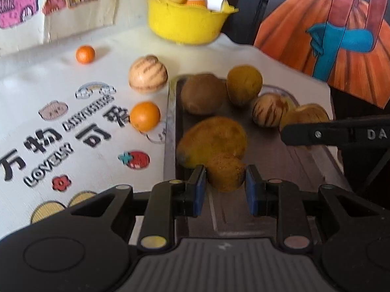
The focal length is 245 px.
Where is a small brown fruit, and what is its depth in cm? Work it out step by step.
Position in the image: (226, 172)
Endpoints: (224, 152), (224, 192)
Apparent size = 192 - 152 = 40 px
Actual size: about 2.4 cm
Depth = focal length * actual size / apparent size = 245 * 2.4 / 40 = 14.7 cm
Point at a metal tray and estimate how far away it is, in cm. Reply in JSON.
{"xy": [288, 167], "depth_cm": 27.7}
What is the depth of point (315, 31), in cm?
77.3
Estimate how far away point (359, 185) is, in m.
1.05
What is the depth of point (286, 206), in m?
0.08
